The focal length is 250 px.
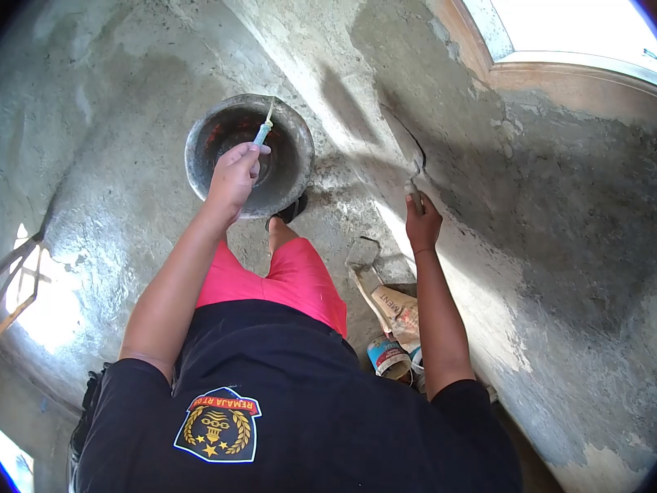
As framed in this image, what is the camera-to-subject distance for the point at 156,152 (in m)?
0.909

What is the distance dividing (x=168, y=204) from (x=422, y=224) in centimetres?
111.5

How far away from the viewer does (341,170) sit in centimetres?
118.0

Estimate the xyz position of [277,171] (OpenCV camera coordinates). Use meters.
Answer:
(-0.144, -0.213, 0.687)

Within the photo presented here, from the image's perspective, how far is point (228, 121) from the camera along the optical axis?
0.531 m

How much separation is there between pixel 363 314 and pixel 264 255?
2.646 feet

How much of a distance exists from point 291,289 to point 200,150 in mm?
393

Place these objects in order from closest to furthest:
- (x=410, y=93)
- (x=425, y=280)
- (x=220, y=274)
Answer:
(x=410, y=93) → (x=425, y=280) → (x=220, y=274)

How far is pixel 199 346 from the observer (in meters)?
0.355

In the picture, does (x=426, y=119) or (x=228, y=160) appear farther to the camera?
(x=426, y=119)

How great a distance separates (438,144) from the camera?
0.420m

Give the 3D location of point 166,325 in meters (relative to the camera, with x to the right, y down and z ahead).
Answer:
(-0.215, 0.104, 0.276)

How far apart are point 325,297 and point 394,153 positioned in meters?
0.419

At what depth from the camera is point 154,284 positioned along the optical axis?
0.279 m

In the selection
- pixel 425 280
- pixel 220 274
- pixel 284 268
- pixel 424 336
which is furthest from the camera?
pixel 284 268

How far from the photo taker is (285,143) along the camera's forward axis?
2.099 feet

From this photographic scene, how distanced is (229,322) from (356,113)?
62.4 centimetres

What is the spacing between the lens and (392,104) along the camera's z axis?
451mm

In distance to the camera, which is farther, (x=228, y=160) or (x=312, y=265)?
(x=312, y=265)

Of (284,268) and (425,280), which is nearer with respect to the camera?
(425,280)

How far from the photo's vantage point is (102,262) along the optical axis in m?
0.968

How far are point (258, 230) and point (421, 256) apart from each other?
0.929m

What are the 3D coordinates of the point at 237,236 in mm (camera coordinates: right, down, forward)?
(-458, -50, 1213)
